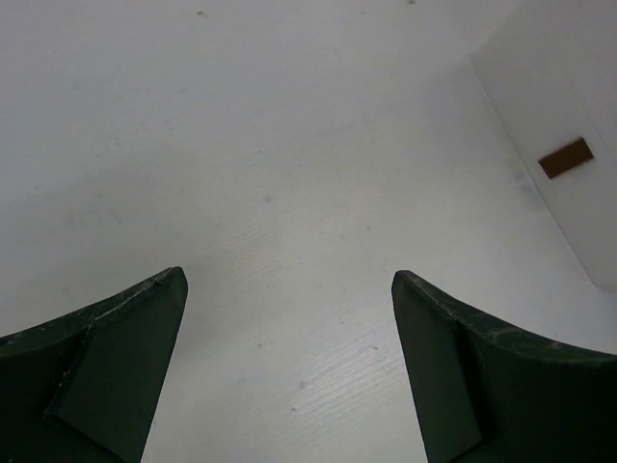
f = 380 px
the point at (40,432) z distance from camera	70 millimetres
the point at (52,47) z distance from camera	307 millimetres
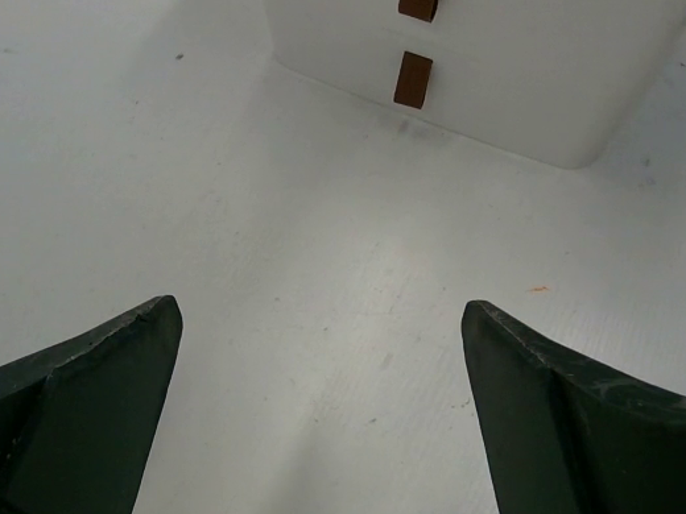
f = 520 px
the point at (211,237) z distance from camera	367 millimetres
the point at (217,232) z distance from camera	368 millimetres
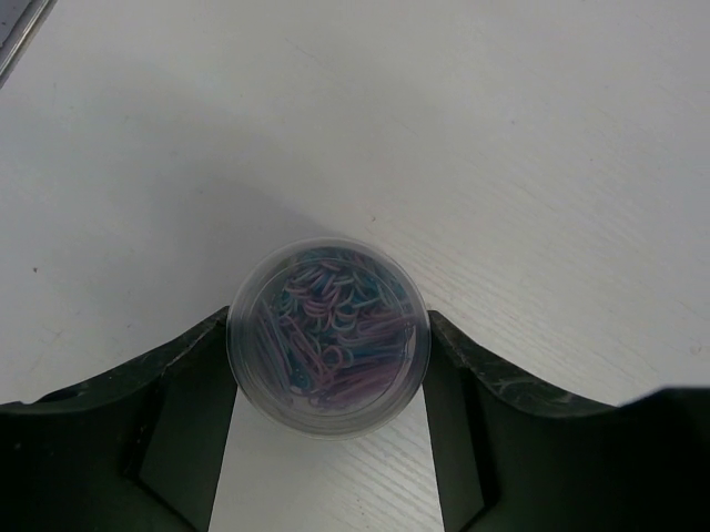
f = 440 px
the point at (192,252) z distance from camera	174 millimetres
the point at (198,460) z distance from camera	104 millimetres
